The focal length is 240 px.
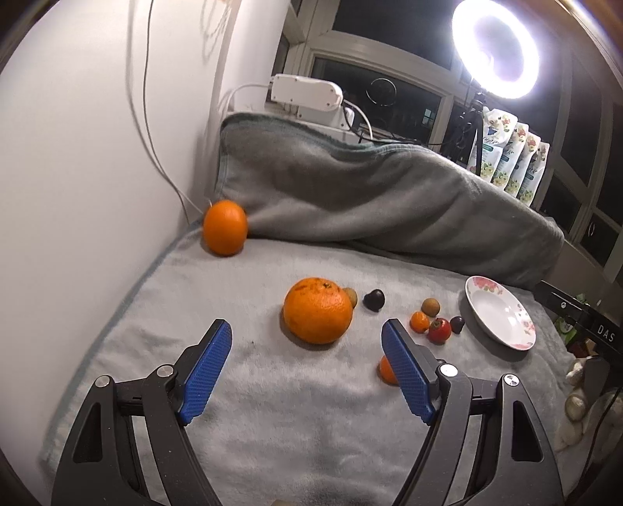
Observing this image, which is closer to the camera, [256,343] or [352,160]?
[256,343]

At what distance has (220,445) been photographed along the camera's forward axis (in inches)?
5.14

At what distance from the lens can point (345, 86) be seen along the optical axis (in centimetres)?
89.7

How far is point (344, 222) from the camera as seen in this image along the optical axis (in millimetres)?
375

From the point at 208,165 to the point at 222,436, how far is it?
1.305 feet

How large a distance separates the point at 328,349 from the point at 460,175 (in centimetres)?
35.0

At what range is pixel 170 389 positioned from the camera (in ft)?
0.211

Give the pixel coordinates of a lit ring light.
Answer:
(495, 44)

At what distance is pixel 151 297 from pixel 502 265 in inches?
25.49

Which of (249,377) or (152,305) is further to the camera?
(152,305)

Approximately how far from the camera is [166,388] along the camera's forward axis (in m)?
0.062

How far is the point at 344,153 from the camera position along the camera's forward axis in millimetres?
314

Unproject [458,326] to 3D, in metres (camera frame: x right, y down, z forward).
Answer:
(0.214, 0.096, 0.279)

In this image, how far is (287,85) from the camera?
1.070 feet

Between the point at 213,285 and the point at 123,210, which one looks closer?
the point at 123,210

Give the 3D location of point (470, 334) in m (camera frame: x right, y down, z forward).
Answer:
(0.246, 0.114, 0.284)

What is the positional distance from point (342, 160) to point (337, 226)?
0.105 metres

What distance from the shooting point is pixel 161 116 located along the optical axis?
20.9 centimetres
